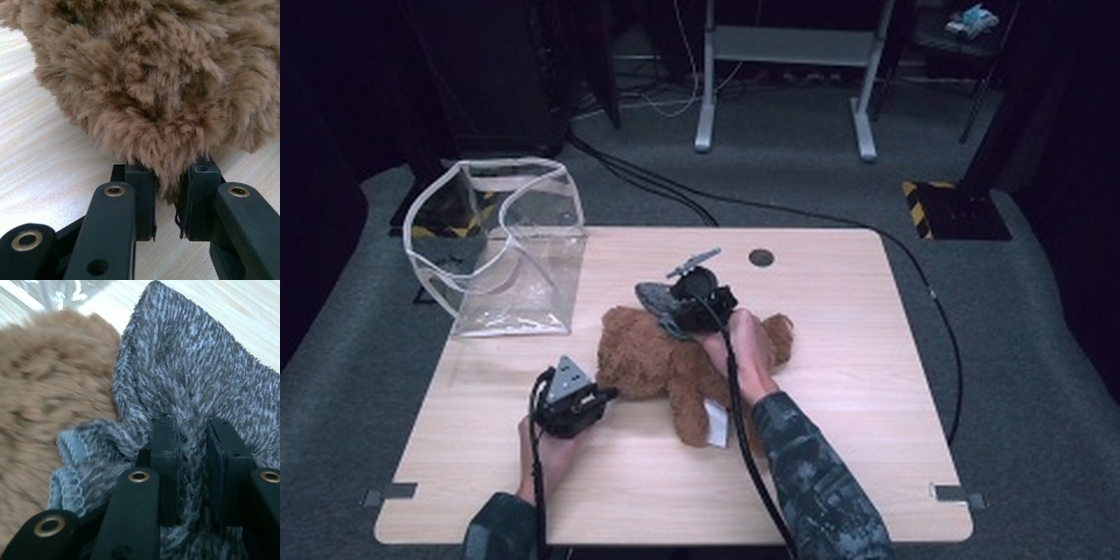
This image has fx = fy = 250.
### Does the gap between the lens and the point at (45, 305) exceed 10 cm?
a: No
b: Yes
b: Yes

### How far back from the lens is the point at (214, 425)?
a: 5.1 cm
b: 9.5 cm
b: 9.5 cm

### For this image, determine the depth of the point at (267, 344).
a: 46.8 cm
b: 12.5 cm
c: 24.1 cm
c: 24.1 cm

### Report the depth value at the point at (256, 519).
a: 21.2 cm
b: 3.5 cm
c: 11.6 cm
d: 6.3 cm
d: 6.3 cm

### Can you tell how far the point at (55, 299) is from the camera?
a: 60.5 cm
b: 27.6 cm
b: 27.6 cm

